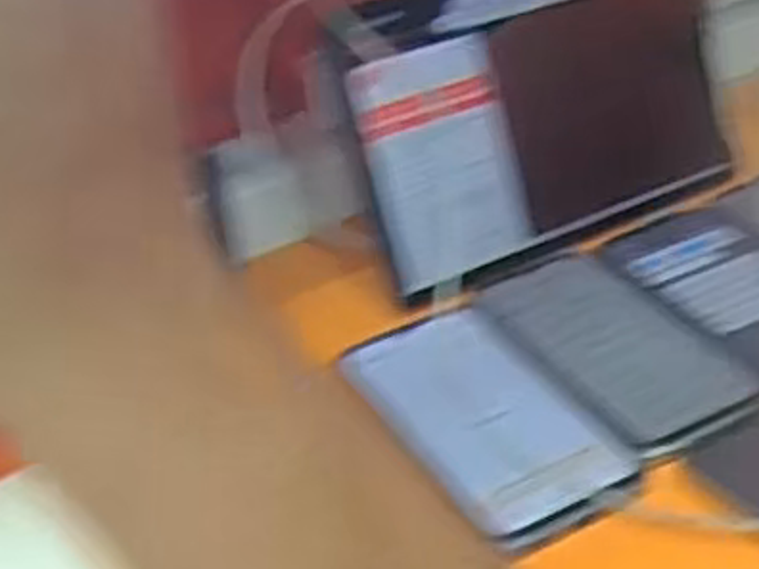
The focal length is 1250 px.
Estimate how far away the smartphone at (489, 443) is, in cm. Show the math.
Edge pixels: (397, 329), (586, 515)
Real size across the view ≈ 12.4 cm
Size in pixels = √((586 − 397)² + (515 − 329)²) = 265 px
Depth = focal length × real size ÷ size in pixels = 1250 × 12.4 ÷ 265 = 58.5 cm
